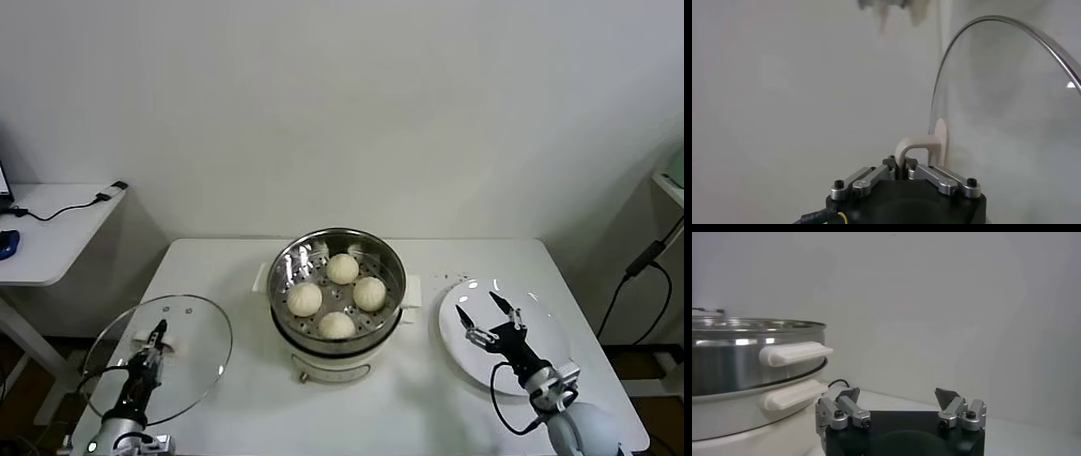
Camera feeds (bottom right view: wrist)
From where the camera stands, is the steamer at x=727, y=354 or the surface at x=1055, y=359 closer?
the steamer at x=727, y=354

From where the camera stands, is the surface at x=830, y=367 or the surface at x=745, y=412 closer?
the surface at x=745, y=412

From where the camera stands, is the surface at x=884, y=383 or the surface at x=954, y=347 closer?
the surface at x=954, y=347

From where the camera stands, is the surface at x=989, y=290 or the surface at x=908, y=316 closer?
the surface at x=989, y=290

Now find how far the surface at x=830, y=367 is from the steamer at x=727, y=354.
0.469 m

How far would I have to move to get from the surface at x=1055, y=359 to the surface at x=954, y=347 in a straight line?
0.215 m

